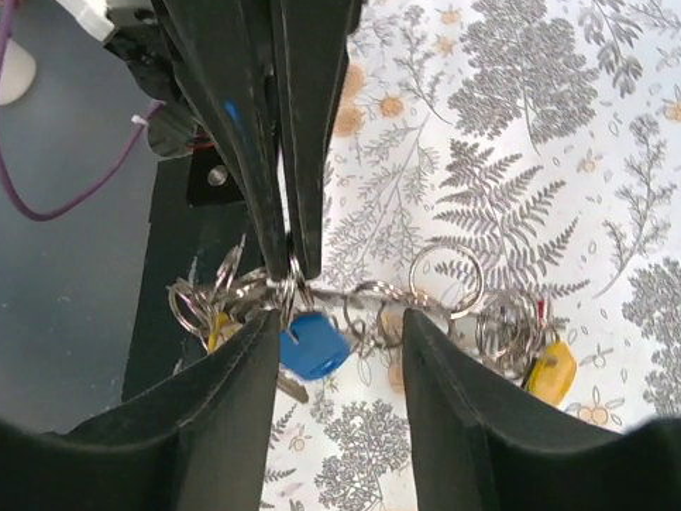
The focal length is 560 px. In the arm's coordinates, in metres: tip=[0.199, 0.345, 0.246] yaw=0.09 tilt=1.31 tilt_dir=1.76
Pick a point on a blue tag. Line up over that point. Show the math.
Blue tag: pixel (313, 349)
Spot straight below the gripper: (474, 421)
Gap right in the image ~ -0.017 m
Gap up in the image ~ -0.001 m
Image right, in the arm's axes = (cos(yaw), sin(yaw)) = (cos(0.09), sin(0.09)) = (0.996, 0.090)
Image up, in the arm's axes = (-sin(yaw), cos(yaw)) = (-0.090, 0.996)
Move = gap right * image right + gap up * image up = -0.017 * (0.996, 0.090) + (-0.001) * (-0.090, 0.996) = (-0.017, -0.003) m
Goal = tip + move = (0.199, 0.345) + (-0.017, -0.003) = (0.182, 0.342) m
Distance to move = sqrt((-0.017)**2 + (-0.003)**2) = 0.017 m
Lined up before the move (within 0.02 m)? 0.017 < 0.02, so yes
